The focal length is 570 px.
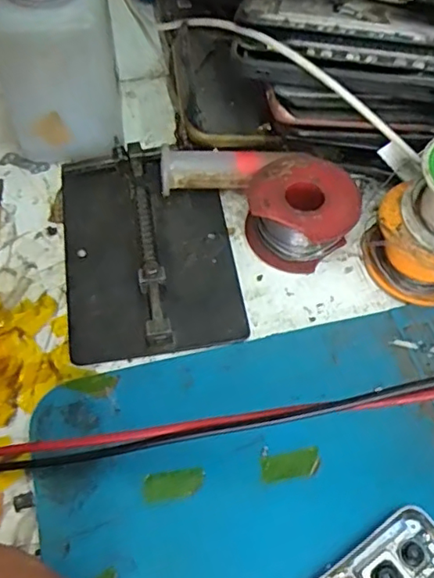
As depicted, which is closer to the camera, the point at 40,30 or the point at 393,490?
the point at 393,490

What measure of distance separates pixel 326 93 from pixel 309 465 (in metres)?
0.178

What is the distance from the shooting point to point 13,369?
24.7 cm

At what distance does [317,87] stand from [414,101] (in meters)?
0.048

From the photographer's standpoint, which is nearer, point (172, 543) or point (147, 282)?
point (172, 543)

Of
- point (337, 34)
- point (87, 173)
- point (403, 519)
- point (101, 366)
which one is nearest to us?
point (403, 519)

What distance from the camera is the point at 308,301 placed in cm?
26.8

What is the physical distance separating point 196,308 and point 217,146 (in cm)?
9.3

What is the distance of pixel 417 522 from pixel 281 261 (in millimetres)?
131

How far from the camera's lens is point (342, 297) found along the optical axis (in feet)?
0.885

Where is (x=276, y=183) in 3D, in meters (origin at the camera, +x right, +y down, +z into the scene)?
(0.028, -0.050, 0.271)

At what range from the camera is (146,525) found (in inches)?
8.32

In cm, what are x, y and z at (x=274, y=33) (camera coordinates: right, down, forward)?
(2.8, -12.4, 28.1)

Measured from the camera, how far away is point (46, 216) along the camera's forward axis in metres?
0.293

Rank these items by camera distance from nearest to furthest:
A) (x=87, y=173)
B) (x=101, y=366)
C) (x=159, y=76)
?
(x=101, y=366) < (x=87, y=173) < (x=159, y=76)

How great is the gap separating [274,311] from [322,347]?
2.9cm

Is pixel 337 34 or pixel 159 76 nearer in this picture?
pixel 337 34

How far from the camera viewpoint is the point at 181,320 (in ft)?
0.848

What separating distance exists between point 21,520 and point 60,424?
3.8 cm

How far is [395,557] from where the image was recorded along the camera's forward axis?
0.654 feet

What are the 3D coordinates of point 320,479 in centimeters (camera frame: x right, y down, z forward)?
(4.1, 7.5, 22.1)

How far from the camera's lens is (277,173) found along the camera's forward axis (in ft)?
0.905

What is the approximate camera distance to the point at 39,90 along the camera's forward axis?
27.1 cm
